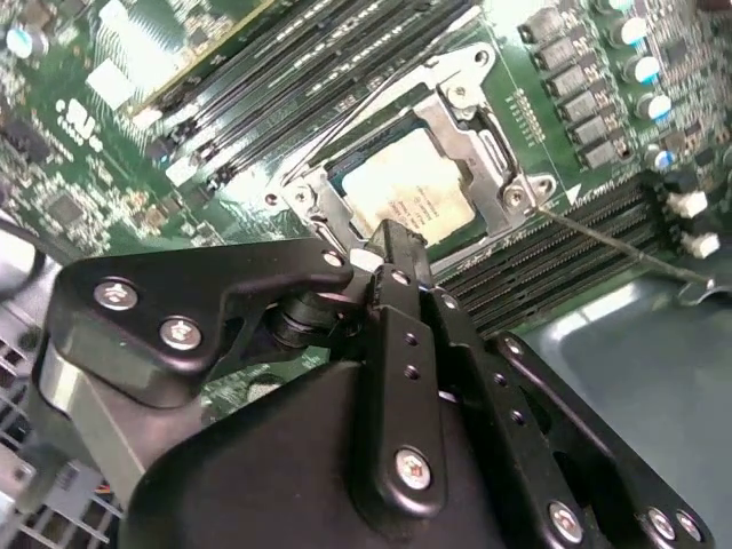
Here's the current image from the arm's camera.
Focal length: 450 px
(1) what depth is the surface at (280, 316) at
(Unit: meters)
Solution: 0.110 m.
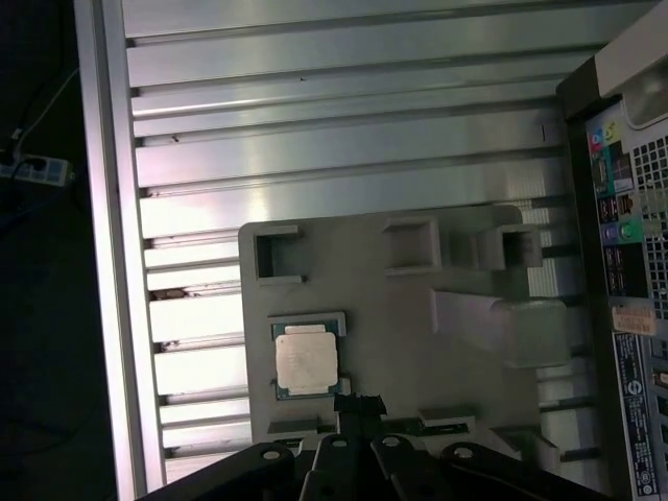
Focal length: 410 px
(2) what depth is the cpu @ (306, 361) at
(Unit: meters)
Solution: 0.293 m.
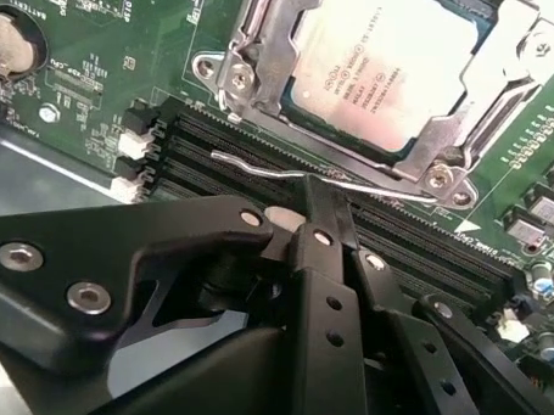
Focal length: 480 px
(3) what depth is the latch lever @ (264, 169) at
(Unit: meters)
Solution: 0.172 m.
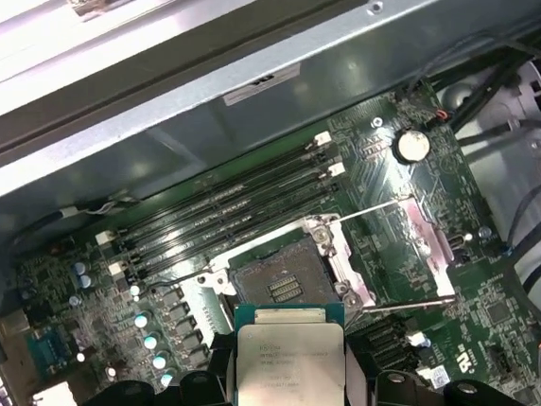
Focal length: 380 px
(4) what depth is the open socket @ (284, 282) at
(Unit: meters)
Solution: 0.242 m.
